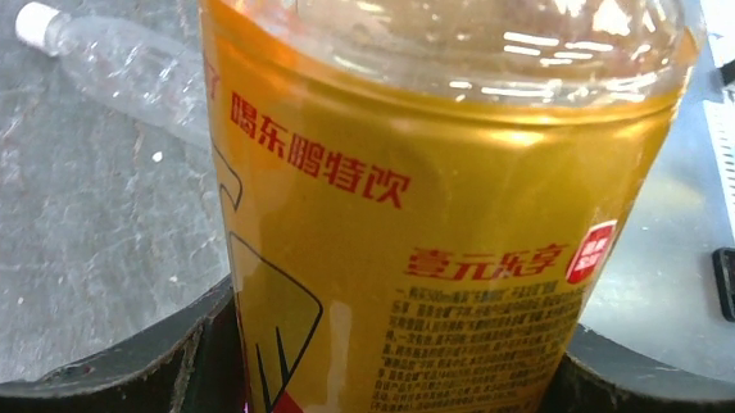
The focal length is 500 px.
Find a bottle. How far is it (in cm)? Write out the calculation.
Location: (130, 68)
Edges: (103, 102), (138, 25)
Span in the image = sqrt((138 - 103)^2 + (102 - 25)^2) = 85 px
Real span: about 6.7 cm
Distance from the camera = focal length * real span / span in the image = 500 * 6.7 / 85 = 39.4 cm
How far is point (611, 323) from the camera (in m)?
0.48
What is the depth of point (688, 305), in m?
0.52
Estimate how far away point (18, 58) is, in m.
0.38
